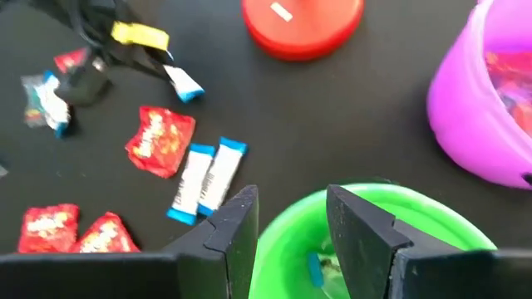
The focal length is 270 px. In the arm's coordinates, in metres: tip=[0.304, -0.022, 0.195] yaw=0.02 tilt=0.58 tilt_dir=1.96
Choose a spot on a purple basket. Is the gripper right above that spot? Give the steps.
Purple basket: at (483, 139)
Where the gripper would land: (312, 197)
Error right in the picture ~ 0.122 m
Error up in the picture ~ 0.042 m
Picture right, in the arm's axes = (cos(yaw), sin(yaw)) = (cos(0.02), sin(0.02)) = (1.000, 0.020)
Picture up, in the arm's axes = (-sin(yaw), cos(yaw)) = (-0.020, 1.000)
Move = error right * picture right + error up * picture up = 0.122 * (1.000, 0.020) + 0.042 * (-0.020, 1.000) = (0.121, 0.044) m
Target = tip + move = (0.304, -0.022) + (0.121, 0.044) = (0.425, 0.022) m
Length of the move = sqrt(0.121**2 + 0.044**2) = 0.129 m
Lined up (within 0.02 m)? 0.129 >= 0.02, so no
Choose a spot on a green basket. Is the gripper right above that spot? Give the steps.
Green basket: at (279, 286)
Where the gripper would land: (312, 197)
Error right in the picture ~ -0.036 m
Error up in the picture ~ -0.076 m
Picture right, in the arm's axes = (cos(yaw), sin(yaw)) = (cos(0.02), sin(0.02)) = (1.000, 0.020)
Picture up, in the arm's axes = (-sin(yaw), cos(yaw)) = (-0.020, 1.000)
Move = error right * picture right + error up * picture up = -0.036 * (1.000, 0.020) + (-0.076) * (-0.020, 1.000) = (-0.034, -0.077) m
Target = tip + move = (0.304, -0.022) + (-0.034, -0.077) = (0.270, -0.099) m
Length of the move = sqrt((-0.034)**2 + (-0.077)**2) = 0.084 m
Lined up (within 0.02 m)? 0.084 >= 0.02, so no
